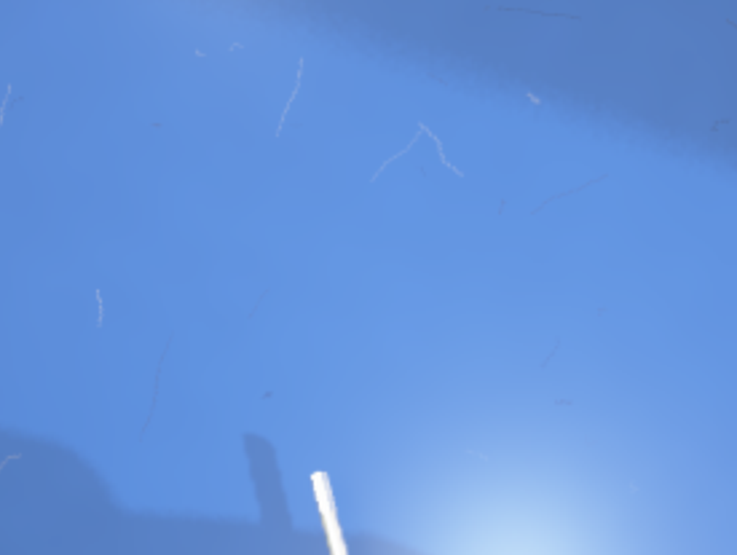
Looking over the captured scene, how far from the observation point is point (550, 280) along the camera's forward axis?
0.190 meters

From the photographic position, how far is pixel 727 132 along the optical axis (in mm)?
194

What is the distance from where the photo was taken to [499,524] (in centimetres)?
16.7

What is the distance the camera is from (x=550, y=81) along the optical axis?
8.40 inches

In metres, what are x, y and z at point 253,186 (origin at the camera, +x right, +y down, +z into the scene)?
(-0.033, -0.025, 0.223)

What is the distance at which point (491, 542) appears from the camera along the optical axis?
16.6cm

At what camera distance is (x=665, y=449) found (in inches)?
6.51

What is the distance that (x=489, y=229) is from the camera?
20.0cm

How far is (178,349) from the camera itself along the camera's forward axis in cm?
20.8

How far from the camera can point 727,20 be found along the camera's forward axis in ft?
0.681
